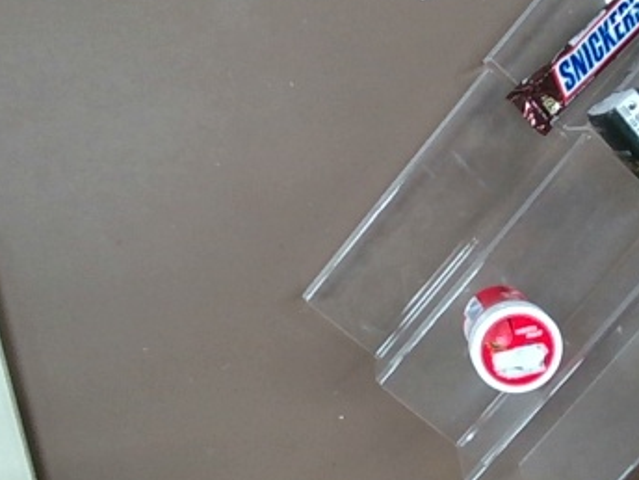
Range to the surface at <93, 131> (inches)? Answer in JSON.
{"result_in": 24.4}
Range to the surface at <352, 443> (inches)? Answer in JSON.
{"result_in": 24.5}
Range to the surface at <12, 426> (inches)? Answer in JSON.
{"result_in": 25.6}
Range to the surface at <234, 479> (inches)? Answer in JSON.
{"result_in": 25.2}
